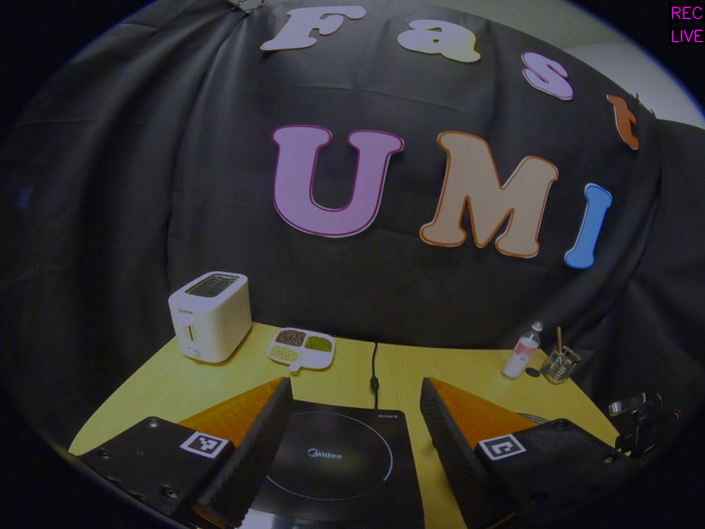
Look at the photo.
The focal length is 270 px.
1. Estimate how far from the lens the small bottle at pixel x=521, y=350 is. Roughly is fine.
53 cm
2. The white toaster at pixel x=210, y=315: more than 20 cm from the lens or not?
Yes
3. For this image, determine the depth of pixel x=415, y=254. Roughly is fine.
61 cm
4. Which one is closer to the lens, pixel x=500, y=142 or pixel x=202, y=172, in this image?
Pixel x=500, y=142
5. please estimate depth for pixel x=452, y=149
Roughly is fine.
50 cm
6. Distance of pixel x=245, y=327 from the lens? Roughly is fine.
59 cm
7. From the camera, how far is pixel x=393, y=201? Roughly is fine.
57 cm
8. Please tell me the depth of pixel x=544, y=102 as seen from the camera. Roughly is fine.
44 cm
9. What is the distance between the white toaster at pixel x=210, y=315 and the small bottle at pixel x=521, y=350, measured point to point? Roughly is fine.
71 cm
